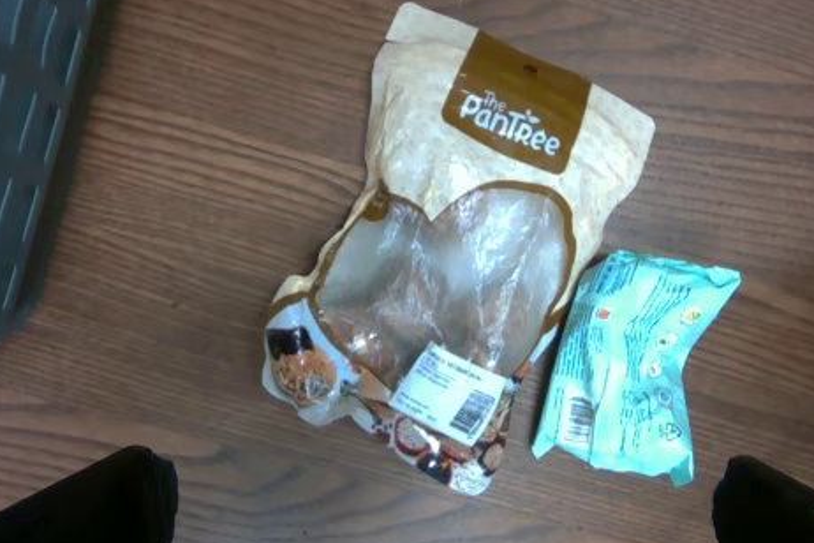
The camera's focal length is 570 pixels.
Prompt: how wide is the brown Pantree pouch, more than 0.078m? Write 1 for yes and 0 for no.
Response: 1

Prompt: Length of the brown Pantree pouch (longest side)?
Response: Physically, the brown Pantree pouch is about 0.211m in length.

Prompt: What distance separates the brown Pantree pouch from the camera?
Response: Looking through the camera, the brown Pantree pouch is about 0.276m away.

